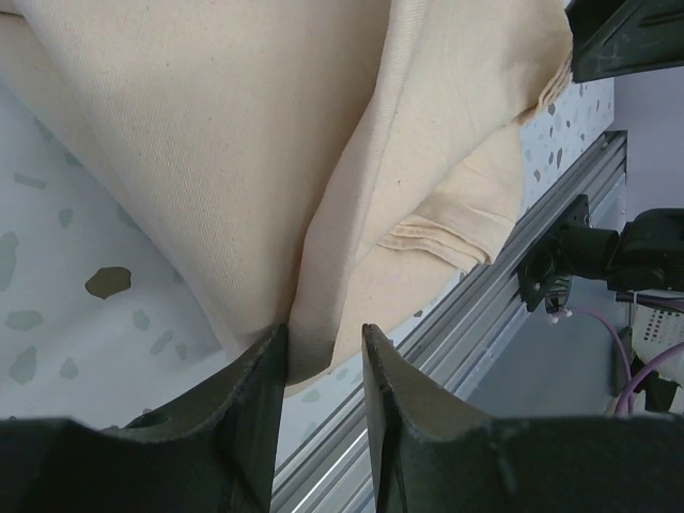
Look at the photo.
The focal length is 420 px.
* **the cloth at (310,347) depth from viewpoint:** 14 centimeters
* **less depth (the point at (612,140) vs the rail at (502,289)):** the rail at (502,289)
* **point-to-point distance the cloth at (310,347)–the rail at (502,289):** 38 centimeters
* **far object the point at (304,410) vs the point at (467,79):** the point at (304,410)
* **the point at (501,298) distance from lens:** 47 centimeters
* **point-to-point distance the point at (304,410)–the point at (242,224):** 19 centimeters
